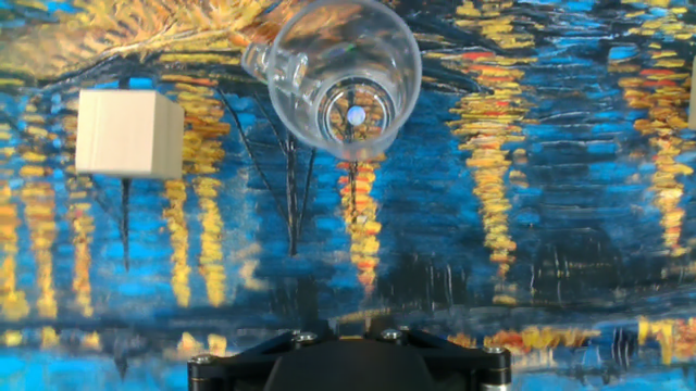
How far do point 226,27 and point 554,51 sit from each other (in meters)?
0.275

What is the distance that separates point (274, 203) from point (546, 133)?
0.233 m

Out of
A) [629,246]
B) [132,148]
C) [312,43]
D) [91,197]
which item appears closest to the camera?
[312,43]

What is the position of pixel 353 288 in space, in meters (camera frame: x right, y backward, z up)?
(0.001, -0.410, -0.072)

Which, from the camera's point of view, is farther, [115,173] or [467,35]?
[467,35]

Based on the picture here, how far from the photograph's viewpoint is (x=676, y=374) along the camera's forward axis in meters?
0.392

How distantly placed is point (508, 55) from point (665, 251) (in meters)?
0.202

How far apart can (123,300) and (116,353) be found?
45 millimetres

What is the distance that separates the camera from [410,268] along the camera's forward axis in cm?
40.7

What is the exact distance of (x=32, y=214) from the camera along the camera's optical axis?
0.428m

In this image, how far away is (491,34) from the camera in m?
0.409

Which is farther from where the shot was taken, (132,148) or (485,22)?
(485,22)

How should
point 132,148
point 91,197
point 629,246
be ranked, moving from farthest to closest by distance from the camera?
point 91,197 > point 629,246 > point 132,148

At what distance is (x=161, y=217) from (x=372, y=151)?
0.190 metres

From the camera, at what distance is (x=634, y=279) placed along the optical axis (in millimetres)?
396

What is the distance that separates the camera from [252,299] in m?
0.414

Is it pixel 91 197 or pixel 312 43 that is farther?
pixel 91 197

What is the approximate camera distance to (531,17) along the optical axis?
1.342 feet

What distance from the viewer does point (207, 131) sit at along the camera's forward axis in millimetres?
421

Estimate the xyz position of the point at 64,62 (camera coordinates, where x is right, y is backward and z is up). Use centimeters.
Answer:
(-25.2, -43.2, 12.3)

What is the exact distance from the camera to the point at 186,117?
0.423m

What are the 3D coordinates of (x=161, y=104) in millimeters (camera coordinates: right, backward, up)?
(-146, -378, 75)

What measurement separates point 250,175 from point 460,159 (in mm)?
177
